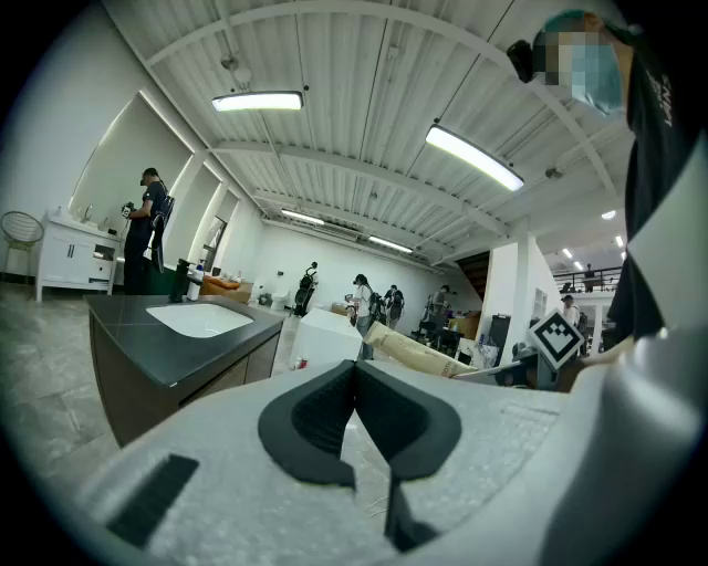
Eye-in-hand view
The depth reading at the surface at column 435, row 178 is 7.1ft.
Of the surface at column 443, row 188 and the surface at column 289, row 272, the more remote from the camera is the surface at column 289, row 272.
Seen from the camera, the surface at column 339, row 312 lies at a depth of 15.0ft.
